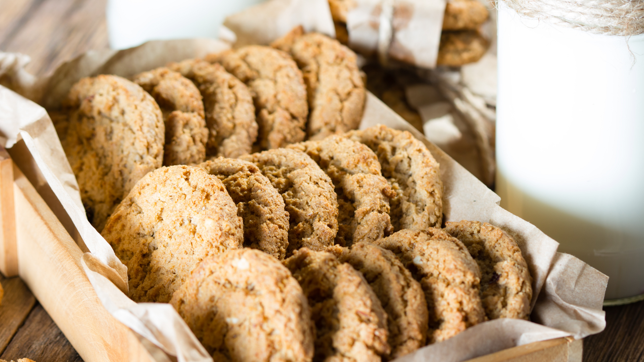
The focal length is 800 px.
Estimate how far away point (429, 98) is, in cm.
42.7
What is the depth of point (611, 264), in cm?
32.7
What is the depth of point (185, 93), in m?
0.352
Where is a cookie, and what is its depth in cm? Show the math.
Location: (110, 141)
Endpoints: (100, 230), (115, 75)
Apparent size = sqrt((115 - 100)**2 + (230 - 75)**2) = 156 px
True size ~ 6.6 cm
Depth = focal length * true size / apparent size = 800 * 6.6 / 156 = 33.8 cm
